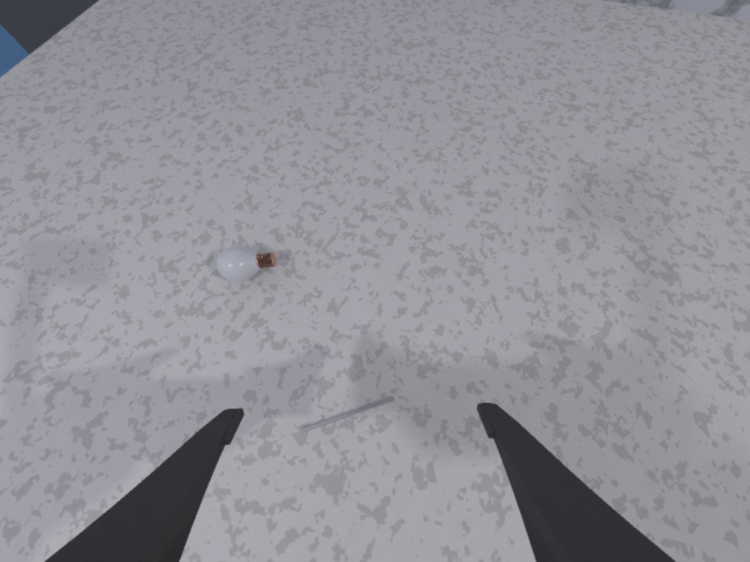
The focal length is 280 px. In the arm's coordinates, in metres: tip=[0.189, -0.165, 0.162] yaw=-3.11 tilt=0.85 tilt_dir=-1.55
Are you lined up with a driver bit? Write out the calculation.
Driver bit: pixel (348, 413)
Going straight down, the gripper lands at: (365, 407)
Error right in the picture ≈ -0.013 m
Error up in the picture ≈ -0.005 m
Picture right, in the arm's axes = (cos(yaw), sin(yaw)) = (cos(-3.11), sin(-3.11)) = (-1.000, -0.032)
Picture up, in the arm's axes = (-sin(yaw), cos(yaw)) = (0.032, -1.000)
Move = error right * picture right + error up * picture up = -0.013 * (-1.000, -0.032) + (-0.005) * (0.032, -1.000) = (0.013, 0.005) m
Target = tip + move = (0.189, -0.165) + (0.013, 0.005) = (0.202, -0.160) m
Distance to move = sqrt(0.013^2 + 0.005^2) = 0.014 m
Lined up (within 0.02 m)? 0.014 < 0.02, so yes
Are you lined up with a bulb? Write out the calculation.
Bulb: pixel (243, 262)
Going straight down, the gripper lands at: (365, 407)
Error right in the picture ≈ -0.103 m
Error up in the picture ≈ 0.114 m
Picture right, in the arm's axes = (cos(yaw), sin(yaw)) = (cos(-3.11), sin(-3.11)) = (-1.000, -0.032)
Picture up, in the arm's axes = (-sin(yaw), cos(yaw)) = (0.032, -1.000)
Move = error right * picture right + error up * picture up = -0.103 * (-1.000, -0.032) + 0.114 * (0.032, -1.000) = (0.107, -0.111) m
Target = tip + move = (0.189, -0.165) + (0.107, -0.111) = (0.296, -0.276) m
Distance to move = sqrt(0.107^2 + (-0.111)^2) = 0.154 m
Lined up (within 0.02 m)? 0.154 >= 0.02, so no
